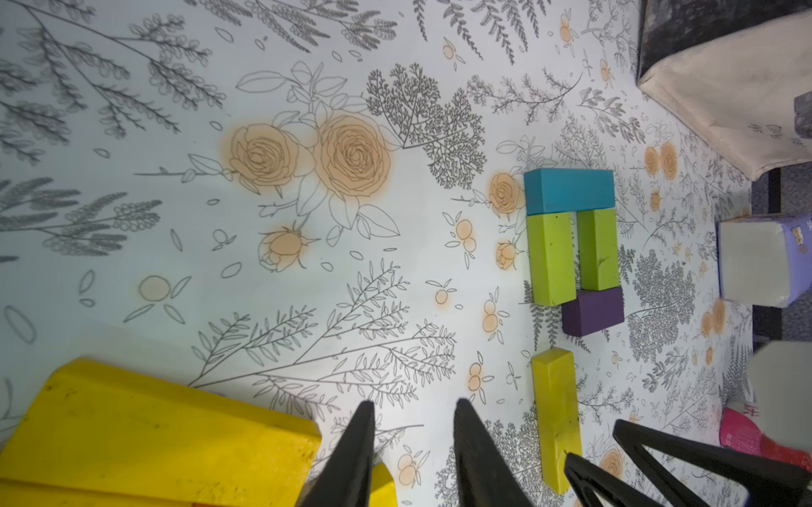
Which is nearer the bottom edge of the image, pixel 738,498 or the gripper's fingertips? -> Pixel 738,498.
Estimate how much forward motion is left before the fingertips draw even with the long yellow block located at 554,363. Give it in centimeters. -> About 8.2 centimeters.
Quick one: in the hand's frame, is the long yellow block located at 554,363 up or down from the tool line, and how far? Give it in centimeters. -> Down 6.6 centimeters.
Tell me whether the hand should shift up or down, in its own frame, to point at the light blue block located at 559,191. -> Up.
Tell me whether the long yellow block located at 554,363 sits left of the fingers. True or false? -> False.
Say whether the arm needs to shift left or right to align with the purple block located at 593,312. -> Right.
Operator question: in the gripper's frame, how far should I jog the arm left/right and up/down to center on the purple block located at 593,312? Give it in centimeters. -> Right 14.0 centimeters, down 4.9 centimeters.
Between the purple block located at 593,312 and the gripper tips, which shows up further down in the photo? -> The gripper tips.
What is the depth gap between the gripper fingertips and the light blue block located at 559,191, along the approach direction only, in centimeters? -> About 13.6 centimeters.
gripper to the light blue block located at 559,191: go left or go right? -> Right.
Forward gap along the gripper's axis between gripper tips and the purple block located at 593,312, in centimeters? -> About 11.3 centimeters.
